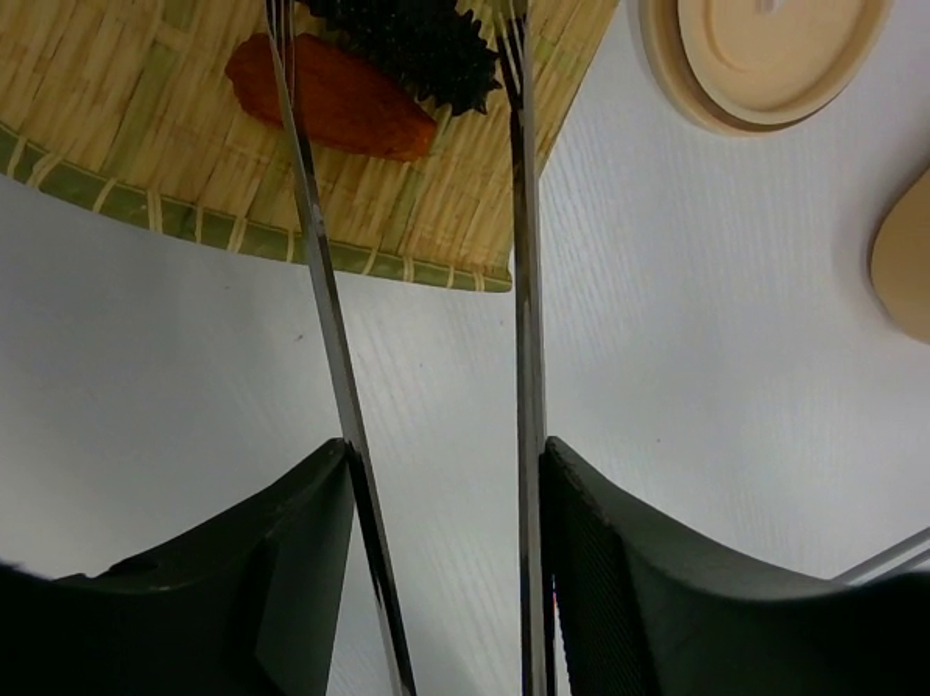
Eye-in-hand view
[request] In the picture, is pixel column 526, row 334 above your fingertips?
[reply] Yes.
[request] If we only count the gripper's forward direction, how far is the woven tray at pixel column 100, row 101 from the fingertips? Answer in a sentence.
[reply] Depth-wise, along the approach, the woven tray lies in front of the fingers by 3.9 inches.
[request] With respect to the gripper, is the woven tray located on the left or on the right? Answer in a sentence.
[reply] In the photo, the woven tray is found to the left of the gripper.
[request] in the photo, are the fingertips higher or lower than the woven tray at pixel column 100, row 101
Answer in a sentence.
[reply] The fingertips are lower in the photo.
